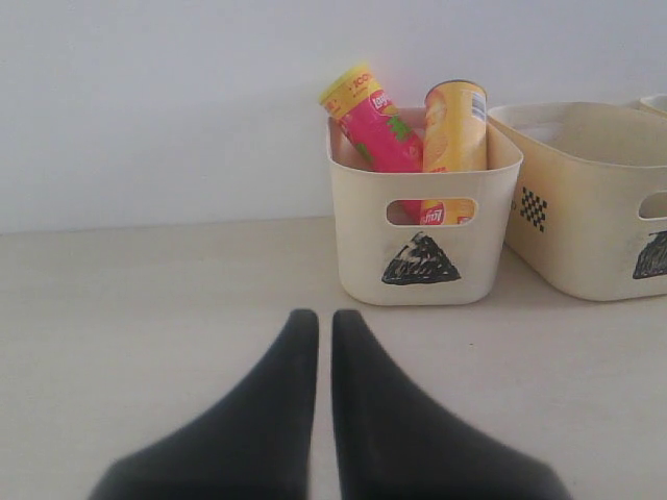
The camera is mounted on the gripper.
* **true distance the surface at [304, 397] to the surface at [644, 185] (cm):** 44.1
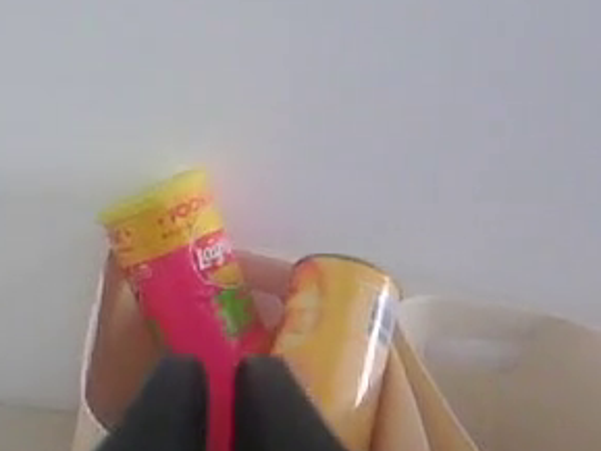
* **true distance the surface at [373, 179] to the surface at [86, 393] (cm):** 24.2
